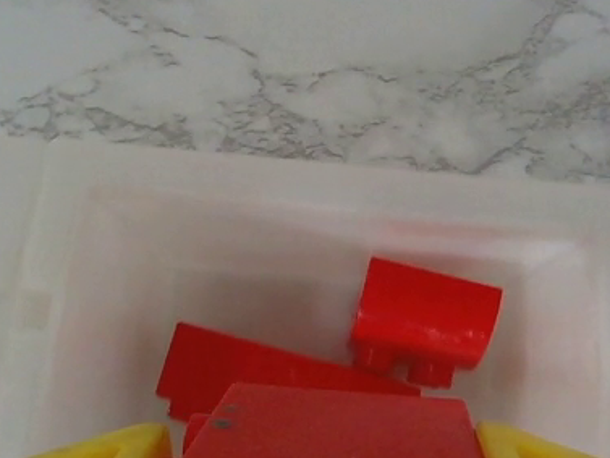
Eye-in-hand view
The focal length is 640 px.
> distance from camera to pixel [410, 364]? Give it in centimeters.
16.2 cm
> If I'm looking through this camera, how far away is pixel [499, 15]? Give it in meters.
0.223 m
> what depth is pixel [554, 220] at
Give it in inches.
4.8 in
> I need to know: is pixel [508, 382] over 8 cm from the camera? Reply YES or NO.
YES
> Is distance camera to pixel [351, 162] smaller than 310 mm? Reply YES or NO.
YES
